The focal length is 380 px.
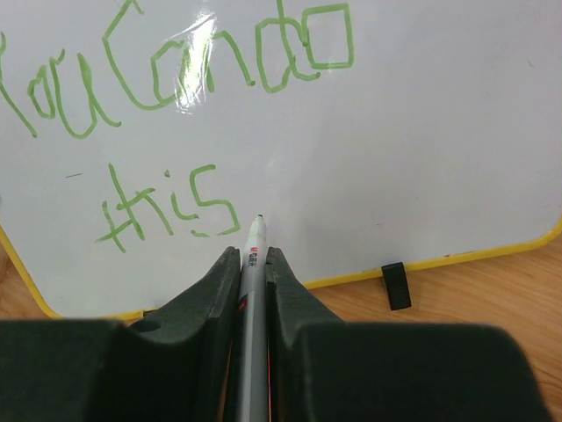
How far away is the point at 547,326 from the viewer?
0.755ft

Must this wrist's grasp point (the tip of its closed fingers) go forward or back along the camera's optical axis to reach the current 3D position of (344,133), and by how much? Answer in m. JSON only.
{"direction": "forward", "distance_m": 0.055}

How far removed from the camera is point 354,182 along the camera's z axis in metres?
0.214

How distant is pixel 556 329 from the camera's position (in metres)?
0.229

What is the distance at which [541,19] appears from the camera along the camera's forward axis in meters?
0.178

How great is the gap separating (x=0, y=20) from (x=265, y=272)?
0.198 meters

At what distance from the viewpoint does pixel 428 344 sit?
3.5cm

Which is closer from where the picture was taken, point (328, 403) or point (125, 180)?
point (328, 403)

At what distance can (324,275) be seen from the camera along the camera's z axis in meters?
0.240

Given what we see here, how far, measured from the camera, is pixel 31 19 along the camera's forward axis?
189 mm

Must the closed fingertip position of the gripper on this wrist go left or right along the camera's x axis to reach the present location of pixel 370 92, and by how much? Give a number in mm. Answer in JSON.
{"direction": "right", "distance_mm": 56}

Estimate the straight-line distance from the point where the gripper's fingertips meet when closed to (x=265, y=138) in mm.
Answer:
82

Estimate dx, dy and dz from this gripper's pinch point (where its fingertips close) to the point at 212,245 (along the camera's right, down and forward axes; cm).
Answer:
(-3.2, 0.3, 8.7)

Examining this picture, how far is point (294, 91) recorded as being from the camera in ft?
0.644

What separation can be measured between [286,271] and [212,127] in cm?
11.5

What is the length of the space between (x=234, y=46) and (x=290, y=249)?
119 millimetres

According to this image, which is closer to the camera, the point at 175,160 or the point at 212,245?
the point at 175,160

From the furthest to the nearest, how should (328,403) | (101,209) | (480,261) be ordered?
(480,261), (101,209), (328,403)

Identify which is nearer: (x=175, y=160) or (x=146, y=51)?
(x=146, y=51)

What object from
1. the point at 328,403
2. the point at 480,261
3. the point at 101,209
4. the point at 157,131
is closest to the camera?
the point at 328,403

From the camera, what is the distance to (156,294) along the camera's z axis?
0.831 ft

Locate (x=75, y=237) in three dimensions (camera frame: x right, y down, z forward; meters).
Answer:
(-0.133, 0.017, 0.239)

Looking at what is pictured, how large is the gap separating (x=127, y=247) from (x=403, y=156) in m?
0.177

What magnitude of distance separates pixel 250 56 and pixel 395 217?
0.120 metres

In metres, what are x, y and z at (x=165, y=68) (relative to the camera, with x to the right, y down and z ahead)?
(-0.061, -0.075, 0.195)

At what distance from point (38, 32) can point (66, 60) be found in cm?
1.9

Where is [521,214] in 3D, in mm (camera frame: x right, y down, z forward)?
(136, 2, 217)
